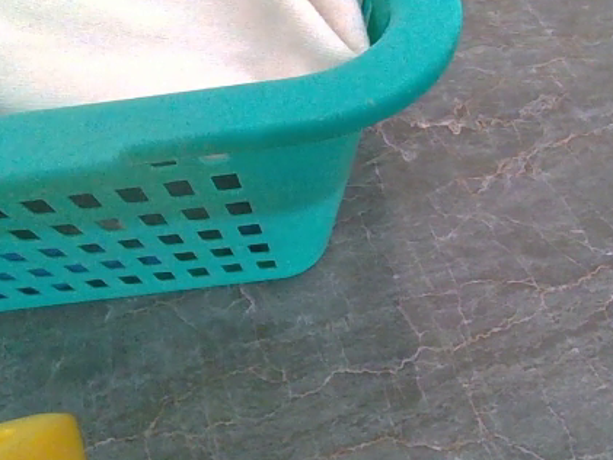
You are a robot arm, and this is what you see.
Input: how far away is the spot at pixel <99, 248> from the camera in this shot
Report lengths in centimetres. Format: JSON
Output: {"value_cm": 15.7}
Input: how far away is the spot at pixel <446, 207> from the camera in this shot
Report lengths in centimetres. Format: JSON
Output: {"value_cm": 21.0}
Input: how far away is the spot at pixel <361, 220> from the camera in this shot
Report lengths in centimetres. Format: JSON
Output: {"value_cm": 21.1}
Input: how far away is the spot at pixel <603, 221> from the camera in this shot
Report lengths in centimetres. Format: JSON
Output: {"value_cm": 19.7}
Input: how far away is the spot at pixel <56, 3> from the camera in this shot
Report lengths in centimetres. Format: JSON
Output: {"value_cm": 12.3}
